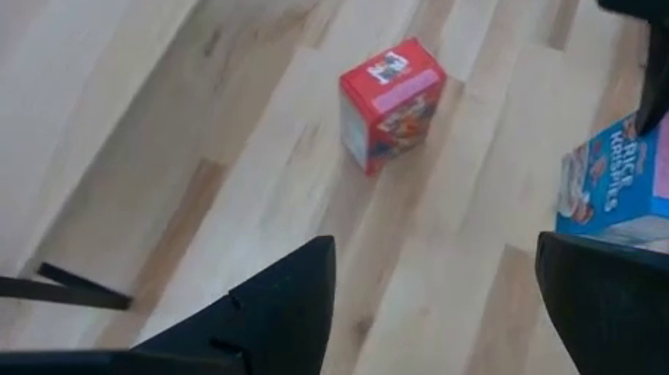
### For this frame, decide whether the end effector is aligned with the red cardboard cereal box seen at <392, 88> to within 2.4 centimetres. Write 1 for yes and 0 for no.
1

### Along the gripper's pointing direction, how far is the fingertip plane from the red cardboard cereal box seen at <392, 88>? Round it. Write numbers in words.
Twenty-five centimetres

